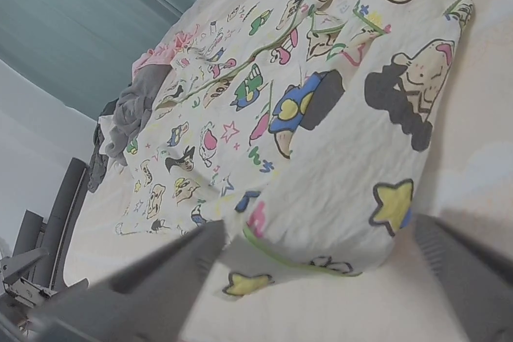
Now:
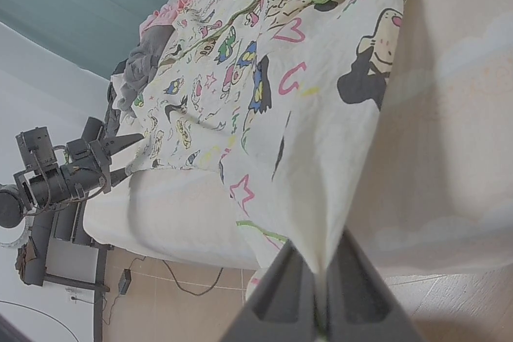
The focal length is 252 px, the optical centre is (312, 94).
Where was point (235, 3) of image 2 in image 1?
[252, 39]
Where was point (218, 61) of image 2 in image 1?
[236, 106]
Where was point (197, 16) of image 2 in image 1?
[201, 55]
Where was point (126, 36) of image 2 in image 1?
[114, 77]
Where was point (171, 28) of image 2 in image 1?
[168, 68]
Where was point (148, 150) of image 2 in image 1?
[142, 208]
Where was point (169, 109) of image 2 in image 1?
[170, 162]
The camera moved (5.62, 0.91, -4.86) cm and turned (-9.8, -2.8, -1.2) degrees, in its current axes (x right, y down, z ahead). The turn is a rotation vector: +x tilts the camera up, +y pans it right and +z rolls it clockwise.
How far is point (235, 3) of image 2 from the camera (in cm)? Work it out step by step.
Same point in image 1: (252, 39)
Lens distortion: too large to triangulate
Depth ≈ 37.9 cm
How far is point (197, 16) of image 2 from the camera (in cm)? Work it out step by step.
Same point in image 1: (201, 55)
Lens distortion: too large to triangulate
Depth ≈ 51.6 cm
